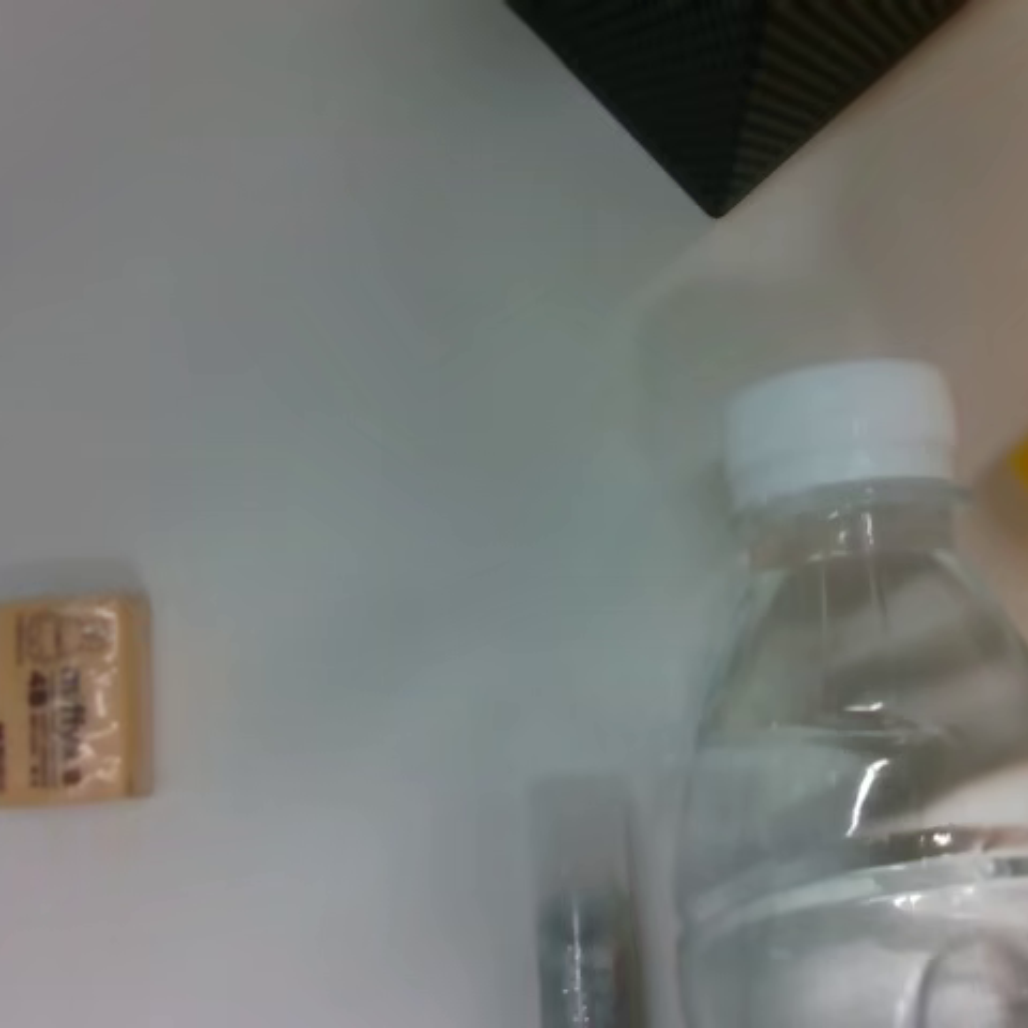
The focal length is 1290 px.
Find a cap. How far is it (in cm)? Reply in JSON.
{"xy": [853, 418], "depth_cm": 18.5}
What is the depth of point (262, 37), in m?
0.23
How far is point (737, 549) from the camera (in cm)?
21.1
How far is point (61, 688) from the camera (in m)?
0.20
